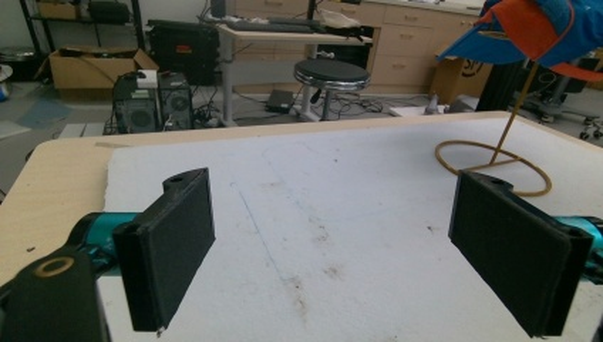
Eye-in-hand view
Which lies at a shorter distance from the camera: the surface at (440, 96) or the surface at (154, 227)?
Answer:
surface at (154, 227)
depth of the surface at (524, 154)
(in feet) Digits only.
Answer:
1.7
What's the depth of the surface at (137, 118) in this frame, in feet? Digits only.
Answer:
4.5
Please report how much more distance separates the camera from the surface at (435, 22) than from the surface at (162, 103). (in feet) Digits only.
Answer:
4.5
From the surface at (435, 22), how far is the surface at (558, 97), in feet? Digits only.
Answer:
4.8
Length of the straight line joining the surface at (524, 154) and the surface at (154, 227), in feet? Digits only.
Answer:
2.0
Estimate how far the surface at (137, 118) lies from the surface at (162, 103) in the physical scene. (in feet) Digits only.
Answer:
0.7
